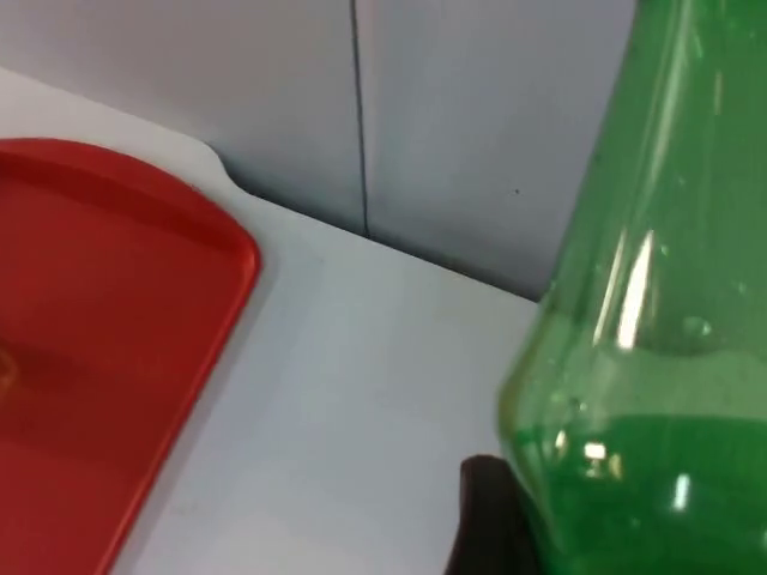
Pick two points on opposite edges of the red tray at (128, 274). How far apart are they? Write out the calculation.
True size ≈ 26.4 cm
Edges: (130, 157), (130, 526)
Apparent size = 526 - 157 = 369 px
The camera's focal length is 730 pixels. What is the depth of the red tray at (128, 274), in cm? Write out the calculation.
Depth = focal length · true size / apparent size = 730 · 26.4 / 369 = 52.2 cm
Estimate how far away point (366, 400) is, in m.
0.50
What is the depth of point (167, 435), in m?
0.48
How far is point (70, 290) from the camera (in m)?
0.53
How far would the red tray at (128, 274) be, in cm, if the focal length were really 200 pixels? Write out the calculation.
Depth = focal length · true size / apparent size = 200 · 26.4 / 369 = 14.3 cm
